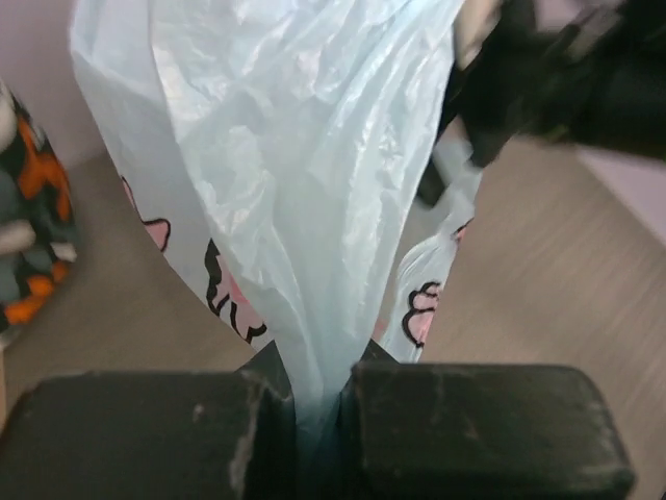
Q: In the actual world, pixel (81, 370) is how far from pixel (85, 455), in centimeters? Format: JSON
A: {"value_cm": 43.1}
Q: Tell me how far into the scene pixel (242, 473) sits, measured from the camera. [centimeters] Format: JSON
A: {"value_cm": 3.0}
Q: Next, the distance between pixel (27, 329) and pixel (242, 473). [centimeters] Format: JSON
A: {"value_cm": 46.5}
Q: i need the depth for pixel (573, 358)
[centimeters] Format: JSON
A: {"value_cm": 50.3}
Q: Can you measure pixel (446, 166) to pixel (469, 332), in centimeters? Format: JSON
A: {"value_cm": 29.0}
